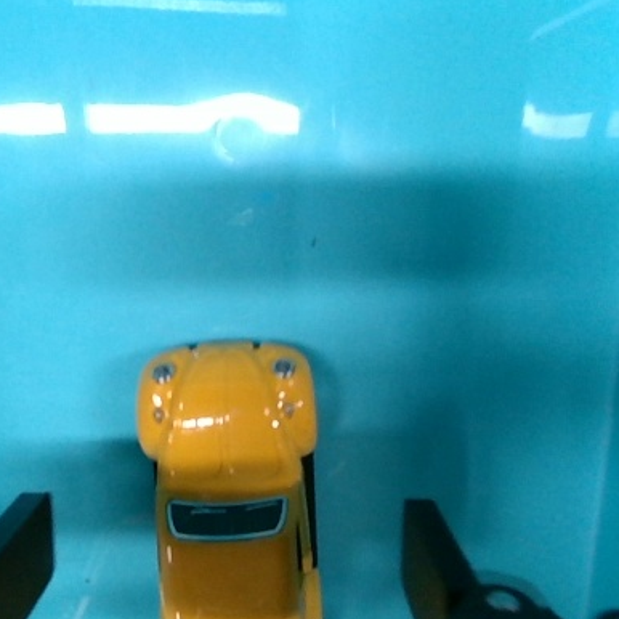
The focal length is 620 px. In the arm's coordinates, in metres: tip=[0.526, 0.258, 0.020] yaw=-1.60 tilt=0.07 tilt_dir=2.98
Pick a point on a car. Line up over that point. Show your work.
Car: pixel (231, 550)
Going straight down, the gripper lands at: (229, 537)
Gap right in the picture ≈ 0.001 m
Gap up in the picture ≈ 0.000 m
Picture right, in the arm's axes = (cos(yaw), sin(yaw)) = (cos(-1.60), sin(-1.60)) = (-0.029, -1.000)
Picture up, in the arm's axes = (-sin(yaw), cos(yaw)) = (1.000, -0.029)
Move = gap right · picture right + gap up · picture up = 0.001 · (-0.029, -1.000) + 0.000 · (1.000, -0.029) = (0.000, -0.001) m
New position = tip + move = (0.526, 0.258) + (0.000, -0.001) = (0.526, 0.257) m
Distance to move = √(0.000² + (-0.001)²) = 0.001 m
Lined up already (within 0.02 m)? 0.001 < 0.02, so yes
